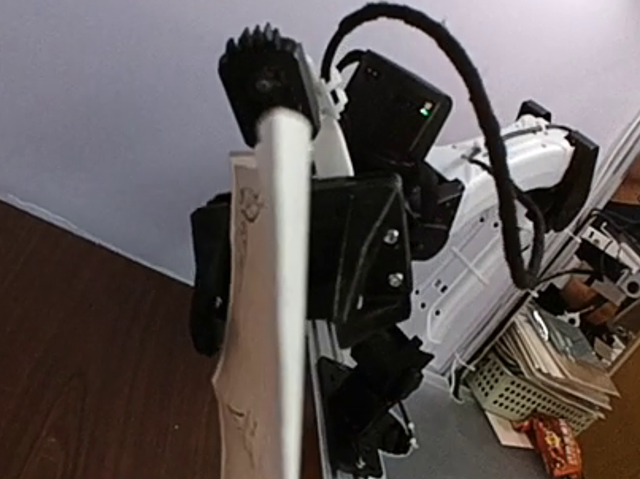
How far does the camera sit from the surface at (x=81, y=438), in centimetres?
about 41.2 centimetres
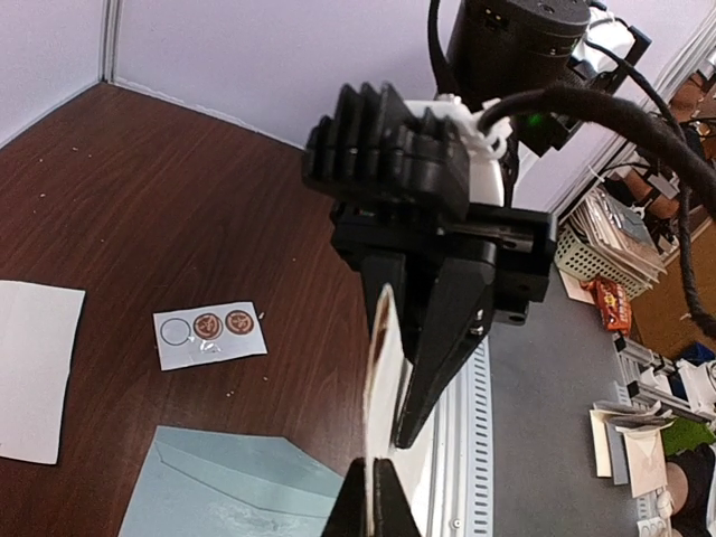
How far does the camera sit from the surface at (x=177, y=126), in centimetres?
about 56.4 centimetres
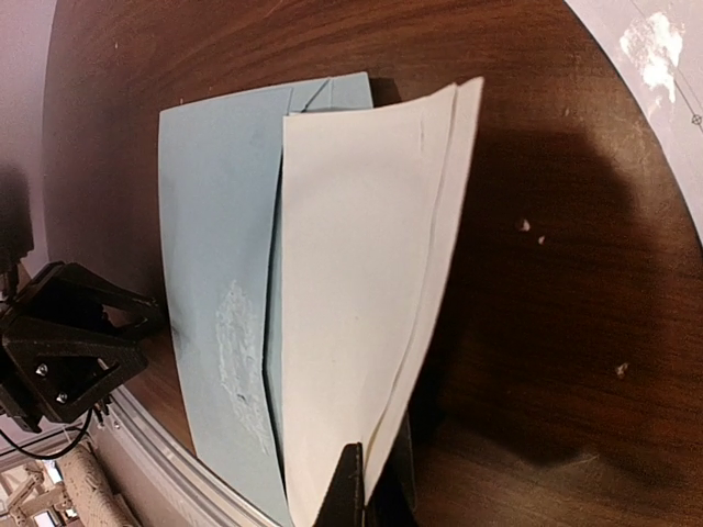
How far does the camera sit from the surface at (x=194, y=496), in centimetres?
about 24.4 centimetres
